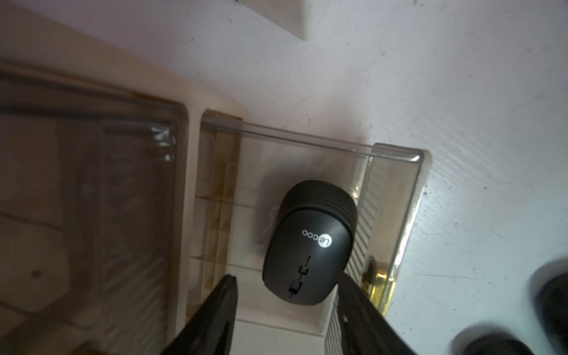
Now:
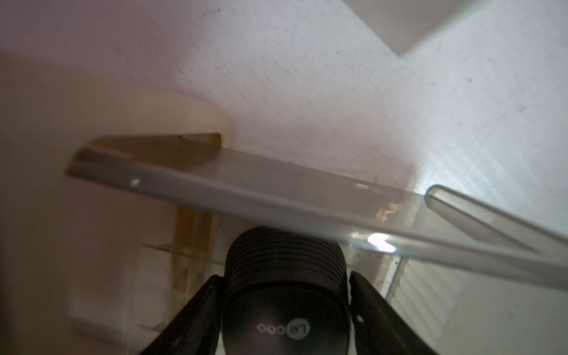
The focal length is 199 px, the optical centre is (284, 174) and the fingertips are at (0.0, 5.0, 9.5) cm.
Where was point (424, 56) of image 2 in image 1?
[317, 36]
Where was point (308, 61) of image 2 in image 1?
[251, 56]
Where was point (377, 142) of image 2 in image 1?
[304, 95]
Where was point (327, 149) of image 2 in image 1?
[275, 108]
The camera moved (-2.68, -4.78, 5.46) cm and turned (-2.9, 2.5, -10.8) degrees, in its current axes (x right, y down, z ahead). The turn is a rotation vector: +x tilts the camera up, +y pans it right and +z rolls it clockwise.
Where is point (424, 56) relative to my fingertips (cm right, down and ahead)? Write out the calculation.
Same point in image 1: (317, 36)
Lens distortion: small
Corrected for the turn = (317, 36) rotated by (2.9, -2.5, 10.8) degrees = (336, 30)
Shift in x = 336 − 424 = -88 px
Pixels from centre = 336 − 284 = 52 px
Depth = (focal length × move right − pixels from centre × move ahead) ÷ shift = (199 × (-2.68) − 52 × 5.46) ÷ (-88) = (-533.32 − 283.92) ÷ (-88) = -817.24 ÷ (-88) = 9.3 cm
Right of the camera ≈ 6.5 cm
Down from the camera ≈ -5.2 cm
Offset = (right, down, depth) − fingertips = (6.5, -5.2, 9.3) − (0.0, 5.0, 9.5) = (6.5, -10.2, -0.2) cm
Would the fingertips close on that exact spot? no
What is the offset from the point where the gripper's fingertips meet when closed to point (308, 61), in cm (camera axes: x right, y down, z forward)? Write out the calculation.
Same point in image 1: (251, 56)
Lens distortion: small
Corrected for the turn = (251, 56) rotated by (2.9, -2.5, 10.8) degrees = (265, 36)
Shift in x = 265 − 308 = -43 px
Pixels from centre = 265 − 284 = -19 px
Depth = (focal length × move right − pixels from centre × move ahead) ÷ shift = (199 × (-2.68) − (-19) × 5.46) ÷ (-43) = (-533.32 − (-103.74)) ÷ (-43) = -429.58 ÷ (-43) = 10.0 cm
Right of the camera ≈ 1.2 cm
Down from the camera ≈ -5.3 cm
Offset = (right, down, depth) − fingertips = (1.2, -5.3, 10.0) − (0.0, 5.0, 9.5) = (1.2, -10.3, 0.5) cm
Would the fingertips close on that exact spot? no
